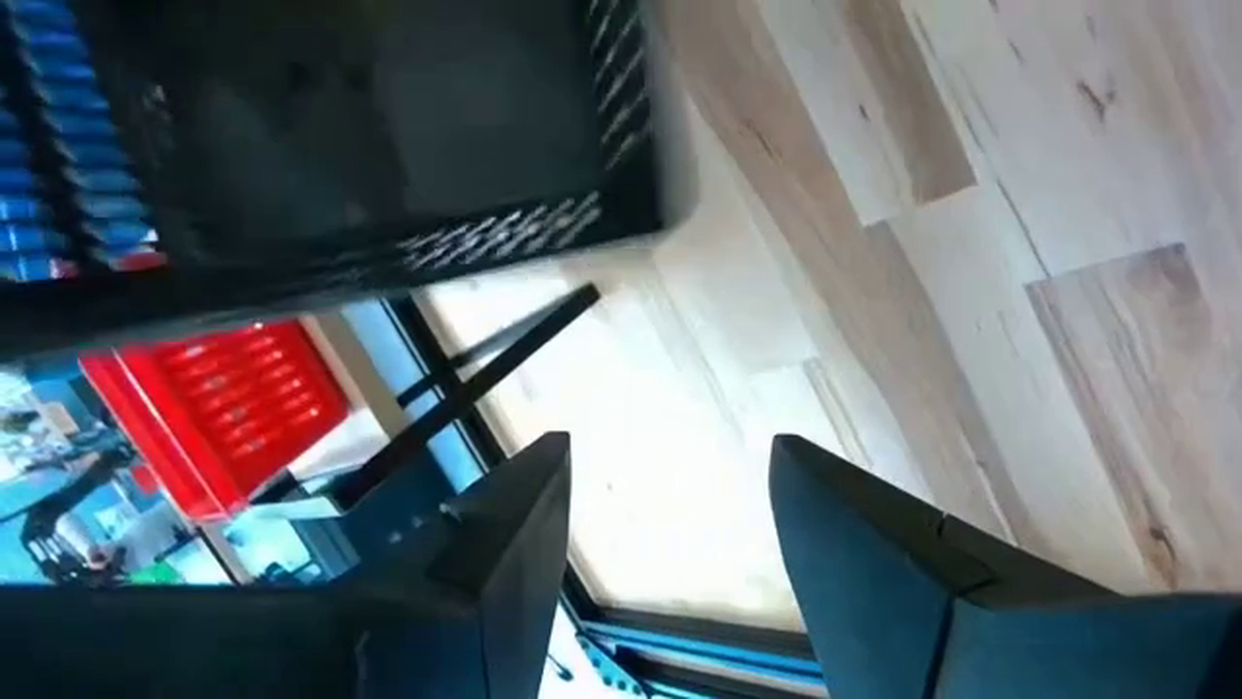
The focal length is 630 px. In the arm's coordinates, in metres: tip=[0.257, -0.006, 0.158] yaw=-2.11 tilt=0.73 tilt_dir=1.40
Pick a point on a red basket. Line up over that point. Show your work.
Red basket: pixel (226, 399)
Going straight down, the gripper lands at: (974, 196)
Offset right in the image ≈ -0.203 m
Offset up in the image ≈ -0.074 m
Image right, in the arm's axes = (cos(yaw), sin(yaw)) = (cos(-2.11), sin(-2.11)) = (-0.513, -0.858)
Image up, in the arm's axes = (-sin(yaw), cos(yaw)) = (0.858, -0.513)
Move = offset right · image right + offset up · image up = -0.203 · (-0.513, -0.858) + (-0.074) · (0.858, -0.513) = (0.041, 0.212) m
New position = tip + move = (0.257, -0.006) + (0.041, 0.212) = (0.298, 0.206) m
Distance to move = √(0.041² + 0.212²) = 0.216 m
Lined up before moving (within 0.02 m)? 0.216 ≥ 0.02, so no
